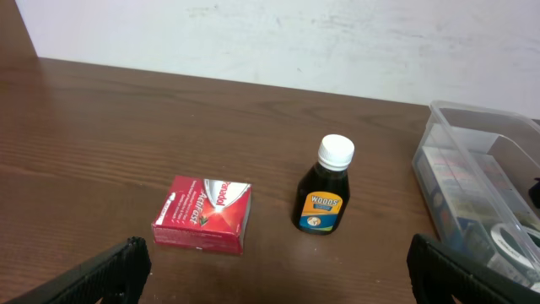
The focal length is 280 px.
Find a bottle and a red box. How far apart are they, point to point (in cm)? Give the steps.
Bottle: at (325, 190), depth ≈ 26.0 cm
Red box: at (202, 215), depth ≈ 26.4 cm
Offset across the image ≈ 12.0 cm
Depth offset = 26.4 − 26.0 = 0.4 cm
Total distance = √(offset across the image² + depth offset²) = √(12.0² + 0.4²) = 12.0 cm
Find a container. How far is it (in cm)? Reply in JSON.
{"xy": [472, 160], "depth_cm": 28.2}
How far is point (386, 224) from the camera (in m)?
0.322
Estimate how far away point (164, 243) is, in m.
0.270
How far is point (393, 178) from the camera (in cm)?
39.2
